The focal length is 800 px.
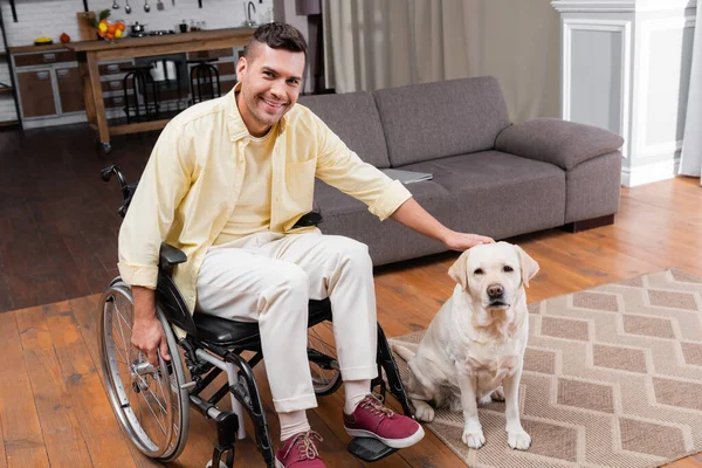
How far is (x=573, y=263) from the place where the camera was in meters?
3.29

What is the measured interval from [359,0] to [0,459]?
587 cm

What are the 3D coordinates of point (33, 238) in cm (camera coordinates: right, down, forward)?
(-167, 2, 421)

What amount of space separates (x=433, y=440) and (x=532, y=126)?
6.78ft

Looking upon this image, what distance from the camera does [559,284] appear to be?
309 cm

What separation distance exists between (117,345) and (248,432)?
2.39 feet

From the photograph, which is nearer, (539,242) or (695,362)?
(695,362)

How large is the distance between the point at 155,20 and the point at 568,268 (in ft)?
21.8

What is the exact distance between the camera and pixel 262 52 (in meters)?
1.88

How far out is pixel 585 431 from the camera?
6.83 ft

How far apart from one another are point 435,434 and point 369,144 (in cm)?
176

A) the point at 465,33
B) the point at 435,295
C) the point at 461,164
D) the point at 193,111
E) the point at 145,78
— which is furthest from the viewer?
the point at 145,78

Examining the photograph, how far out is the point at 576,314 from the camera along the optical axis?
9.21ft

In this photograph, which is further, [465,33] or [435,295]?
[465,33]

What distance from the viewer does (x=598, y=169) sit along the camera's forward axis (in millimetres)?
3588

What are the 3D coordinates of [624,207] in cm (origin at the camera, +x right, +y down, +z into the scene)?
(136, -13, 400)

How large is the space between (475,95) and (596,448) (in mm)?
2215

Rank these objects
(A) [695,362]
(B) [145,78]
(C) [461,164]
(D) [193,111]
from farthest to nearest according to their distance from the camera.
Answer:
(B) [145,78] > (C) [461,164] > (A) [695,362] > (D) [193,111]

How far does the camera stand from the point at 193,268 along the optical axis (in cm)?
193

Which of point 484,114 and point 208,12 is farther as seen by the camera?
point 208,12

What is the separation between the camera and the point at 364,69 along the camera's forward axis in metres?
7.49

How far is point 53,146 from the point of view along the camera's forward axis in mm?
6926

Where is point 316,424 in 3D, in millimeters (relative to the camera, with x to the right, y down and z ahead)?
(-95, 526, 2219)
